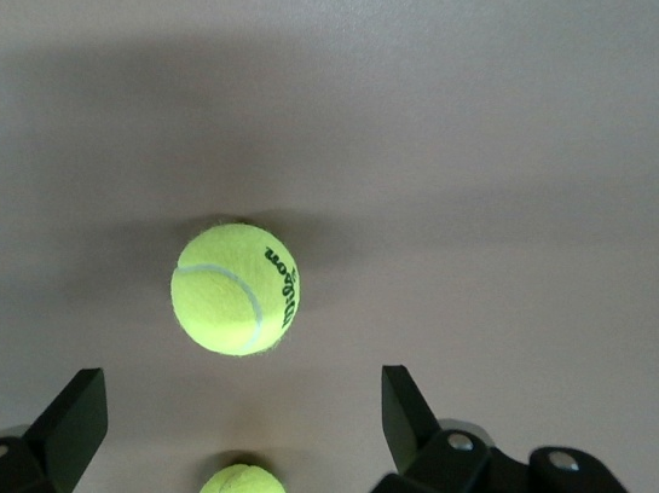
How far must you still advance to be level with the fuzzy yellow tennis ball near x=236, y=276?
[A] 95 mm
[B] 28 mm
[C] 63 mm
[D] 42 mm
[C]
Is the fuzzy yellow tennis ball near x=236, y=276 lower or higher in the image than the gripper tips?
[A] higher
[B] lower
[A]
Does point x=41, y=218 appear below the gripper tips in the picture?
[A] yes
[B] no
[B]
